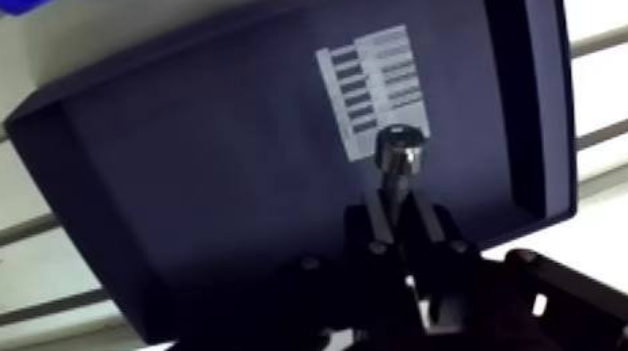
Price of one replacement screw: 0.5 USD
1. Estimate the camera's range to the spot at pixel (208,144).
207 mm.
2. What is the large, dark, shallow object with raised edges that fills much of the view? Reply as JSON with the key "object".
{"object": "tray"}
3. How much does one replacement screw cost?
One replacement screw costs 0.5 USD.
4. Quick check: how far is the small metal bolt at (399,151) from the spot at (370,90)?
47 mm.
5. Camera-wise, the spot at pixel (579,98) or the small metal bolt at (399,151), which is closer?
The small metal bolt at (399,151).
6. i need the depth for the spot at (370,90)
202 mm.
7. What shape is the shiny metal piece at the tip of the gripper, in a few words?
Short and cylindrical
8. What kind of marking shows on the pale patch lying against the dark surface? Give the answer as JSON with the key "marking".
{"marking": "rows of dark and light stripes"}
